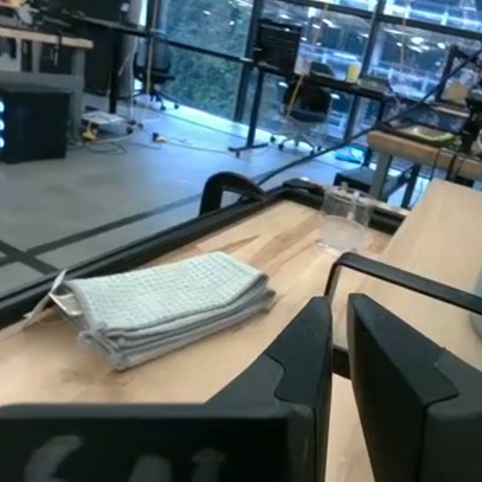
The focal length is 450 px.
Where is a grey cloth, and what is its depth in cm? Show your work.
Position in the image: (153, 309)
Opposite edges: (78, 328), (270, 290)
Apparent span = sqrt((270 - 78)**2 + (328 - 290)**2) = 196 px
Physical span ~ 17.7 cm
Depth = focal length * physical span / apparent span = 450 * 17.7 / 196 = 40.6 cm
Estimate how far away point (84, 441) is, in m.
0.04
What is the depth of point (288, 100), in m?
4.68
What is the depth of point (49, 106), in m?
3.14
